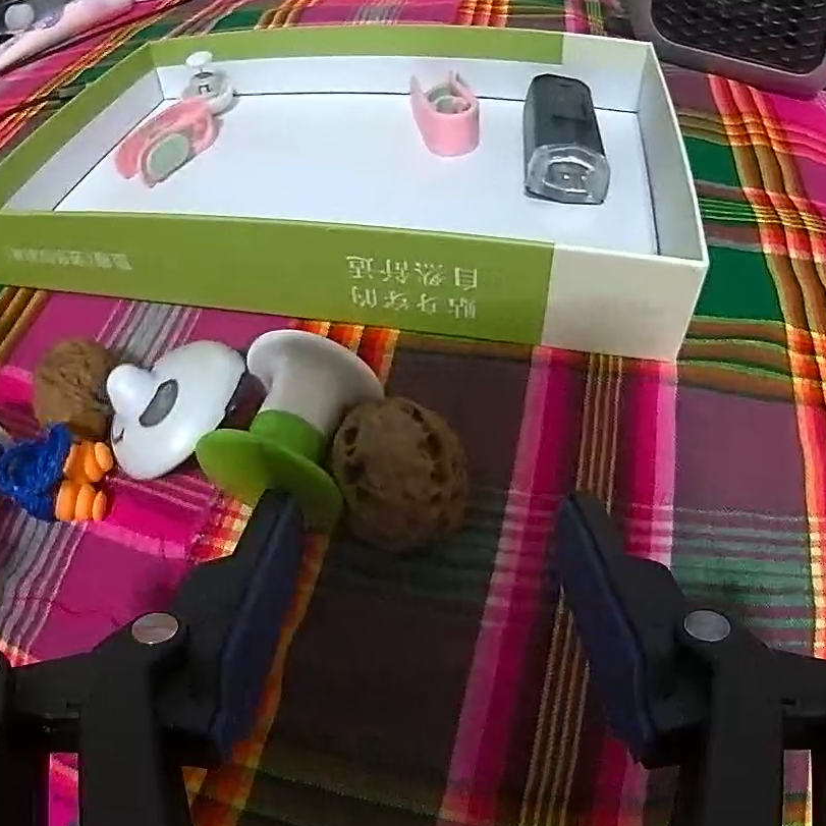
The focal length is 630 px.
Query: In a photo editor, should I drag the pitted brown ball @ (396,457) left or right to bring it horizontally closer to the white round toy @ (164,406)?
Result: left
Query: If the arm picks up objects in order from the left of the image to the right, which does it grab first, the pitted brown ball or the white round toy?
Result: the white round toy
